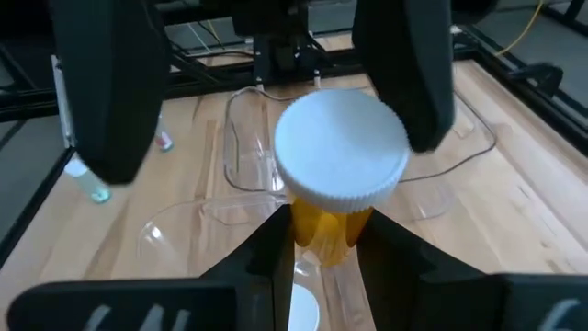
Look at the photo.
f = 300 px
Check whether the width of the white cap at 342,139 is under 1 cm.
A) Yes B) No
B
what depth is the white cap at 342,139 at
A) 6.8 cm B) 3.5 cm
A
